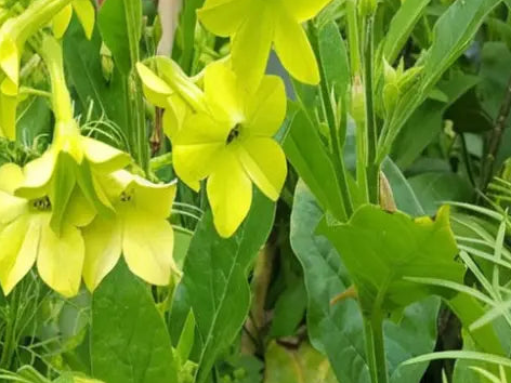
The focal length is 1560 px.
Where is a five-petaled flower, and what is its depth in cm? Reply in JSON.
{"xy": [231, 142], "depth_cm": 46.9}
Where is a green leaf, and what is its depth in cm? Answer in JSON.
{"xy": [349, 326], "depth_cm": 54.9}
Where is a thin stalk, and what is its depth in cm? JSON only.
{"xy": [370, 13], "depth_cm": 49.5}
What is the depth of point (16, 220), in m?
0.464
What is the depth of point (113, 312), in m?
0.473
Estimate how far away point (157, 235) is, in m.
0.459
